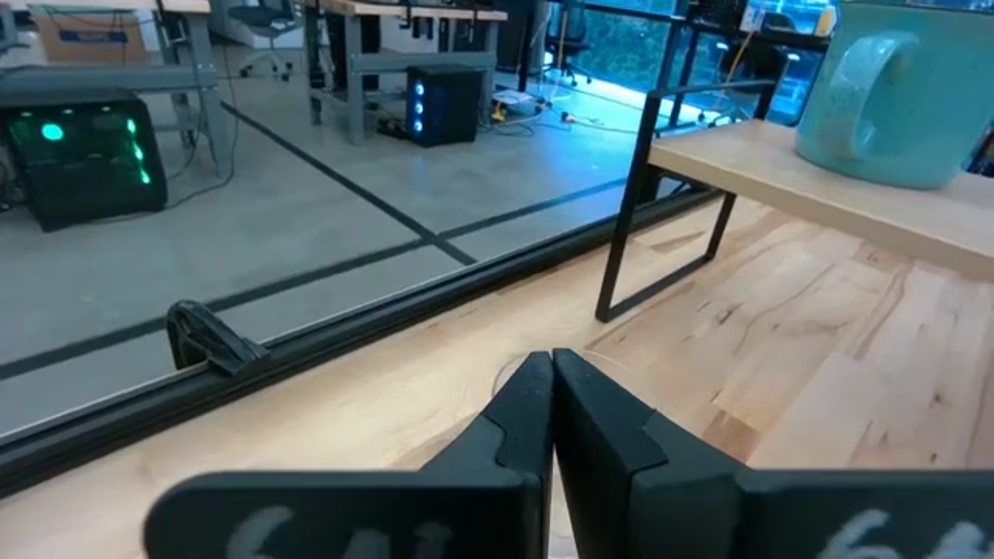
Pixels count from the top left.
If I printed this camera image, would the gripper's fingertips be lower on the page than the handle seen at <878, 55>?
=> Yes
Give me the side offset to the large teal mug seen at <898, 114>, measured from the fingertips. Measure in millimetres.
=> Right 216 mm
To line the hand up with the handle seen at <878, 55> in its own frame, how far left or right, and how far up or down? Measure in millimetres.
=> Right 193 mm / up 81 mm
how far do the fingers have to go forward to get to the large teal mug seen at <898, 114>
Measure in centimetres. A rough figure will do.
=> 21 cm
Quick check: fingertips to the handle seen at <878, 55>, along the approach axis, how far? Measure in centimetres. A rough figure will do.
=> 20 cm
